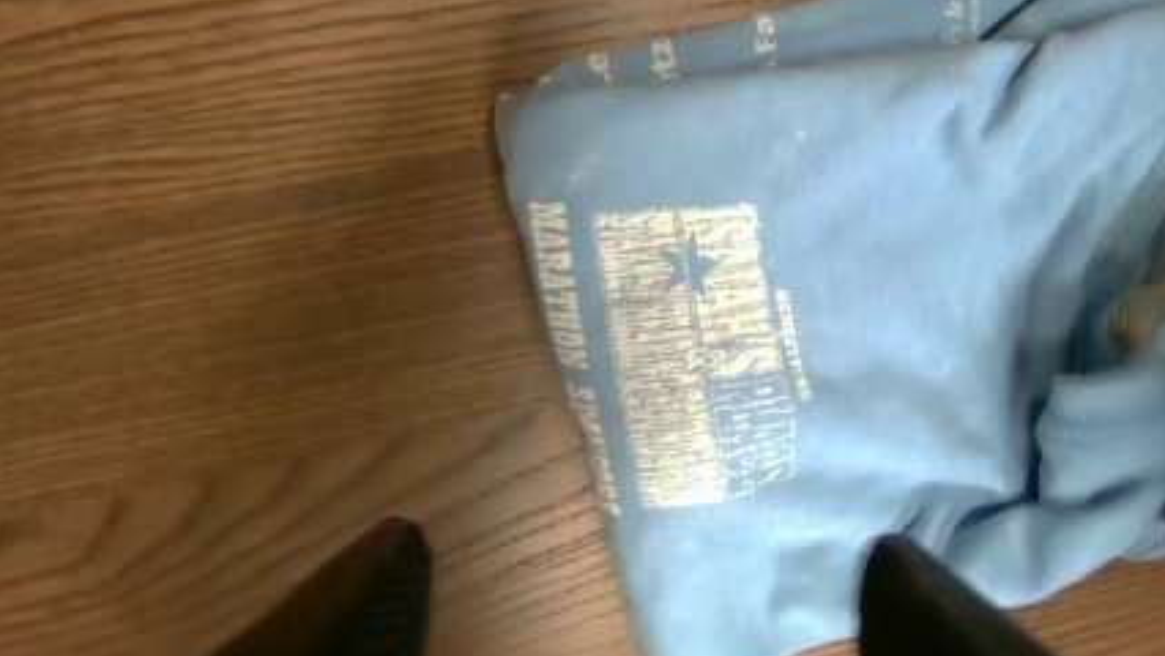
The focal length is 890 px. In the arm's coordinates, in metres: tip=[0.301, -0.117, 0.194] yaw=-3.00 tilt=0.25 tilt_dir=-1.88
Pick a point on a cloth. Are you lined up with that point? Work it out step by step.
Cloth: pixel (857, 192)
Spot straight below the gripper: (584, 240)
Gap right in the picture: about 0.081 m
Gap up in the picture: about 0.014 m
Picture right, in the arm's axes = (cos(yaw), sin(yaw)) = (cos(-3.00), sin(-3.00)) = (-0.990, -0.141)
Picture up, in the arm's axes = (-sin(yaw), cos(yaw)) = (0.141, -0.990)
Move = gap right * picture right + gap up * picture up = 0.081 * (-0.990, -0.141) + 0.014 * (0.141, -0.990) = (-0.078, -0.025) m
Target = tip + move = (0.301, -0.117) + (-0.078, -0.025) = (0.223, -0.142) m
Distance to move = sqrt((-0.078)^2 + (-0.025)^2) = 0.082 m
Lined up (within 0.02 m)? 0.082 >= 0.02, so no
